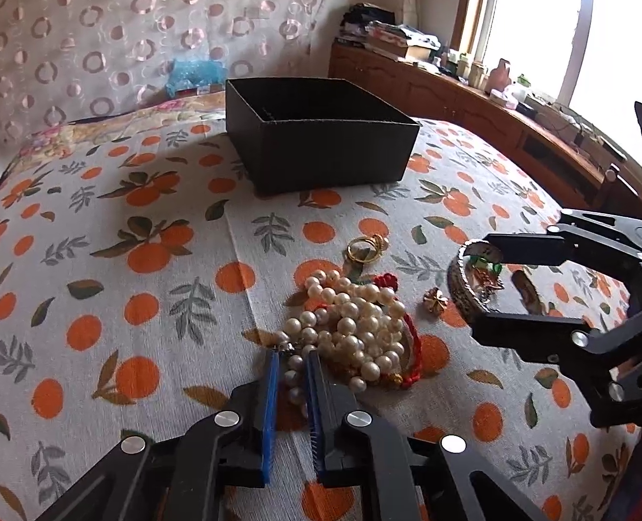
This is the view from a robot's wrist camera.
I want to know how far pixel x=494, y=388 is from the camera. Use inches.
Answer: 5.3 inches
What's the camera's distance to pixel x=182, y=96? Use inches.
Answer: 57.8 inches
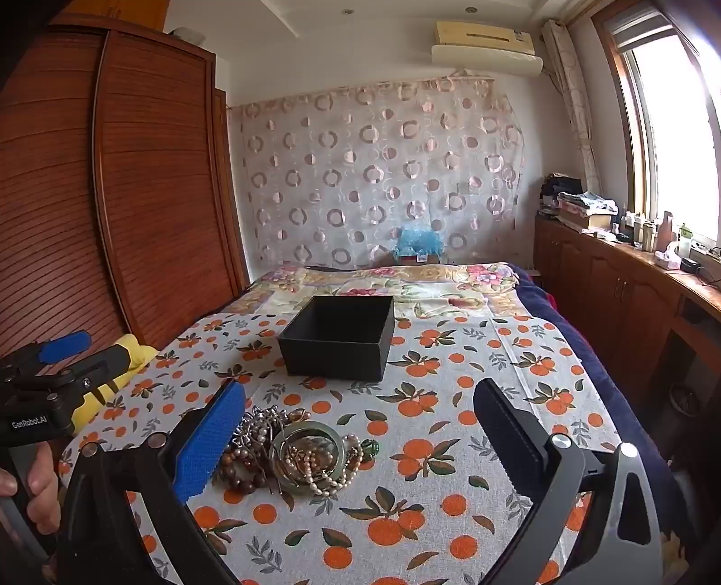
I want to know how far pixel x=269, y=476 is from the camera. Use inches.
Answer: 8.1 inches
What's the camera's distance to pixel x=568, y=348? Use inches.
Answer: 12.6 inches
